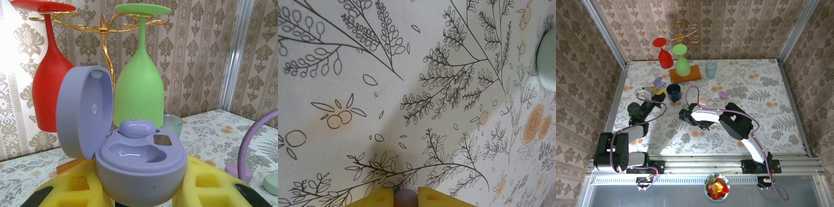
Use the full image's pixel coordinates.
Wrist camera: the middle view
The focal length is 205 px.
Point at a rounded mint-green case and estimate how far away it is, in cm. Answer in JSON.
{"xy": [555, 57], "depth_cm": 14.3}
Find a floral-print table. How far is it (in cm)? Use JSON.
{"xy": [338, 75], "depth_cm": 6.5}
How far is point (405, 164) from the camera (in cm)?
9.7
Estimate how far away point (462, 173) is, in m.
0.134
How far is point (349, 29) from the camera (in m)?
0.063
